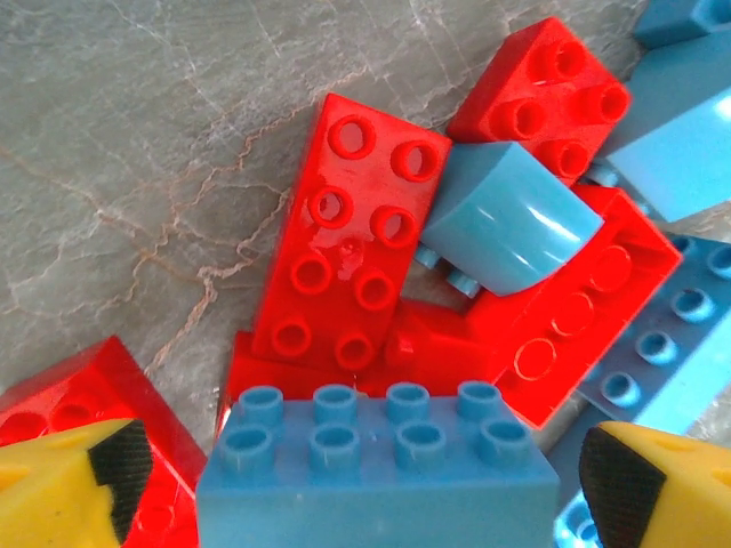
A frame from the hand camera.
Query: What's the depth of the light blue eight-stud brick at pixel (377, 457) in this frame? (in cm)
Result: 8.3
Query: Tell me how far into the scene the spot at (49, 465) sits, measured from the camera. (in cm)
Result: 6.9
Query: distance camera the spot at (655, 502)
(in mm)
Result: 72
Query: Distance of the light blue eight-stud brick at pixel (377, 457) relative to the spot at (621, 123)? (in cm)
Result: 10.8
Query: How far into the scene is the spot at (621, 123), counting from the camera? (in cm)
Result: 12.1
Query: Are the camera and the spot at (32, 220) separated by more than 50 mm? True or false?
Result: true
